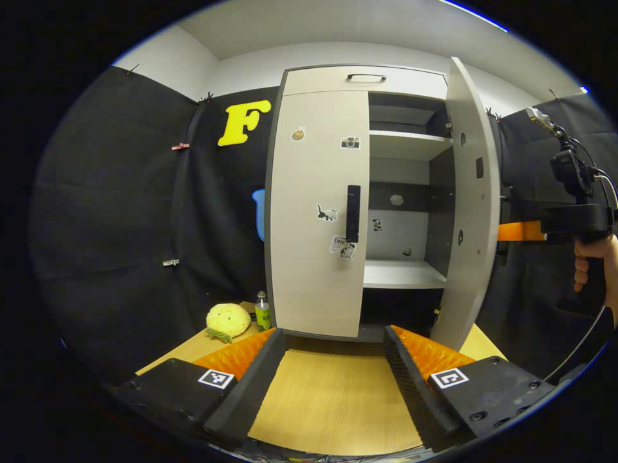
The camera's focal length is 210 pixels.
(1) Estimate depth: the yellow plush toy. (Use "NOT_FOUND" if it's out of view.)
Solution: 69.0 cm
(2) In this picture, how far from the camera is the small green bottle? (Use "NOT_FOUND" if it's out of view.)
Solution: 70.1 cm
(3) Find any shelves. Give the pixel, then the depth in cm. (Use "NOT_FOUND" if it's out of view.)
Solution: (402, 275), 56.1 cm
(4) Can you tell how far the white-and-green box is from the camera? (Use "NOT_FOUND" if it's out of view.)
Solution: NOT_FOUND
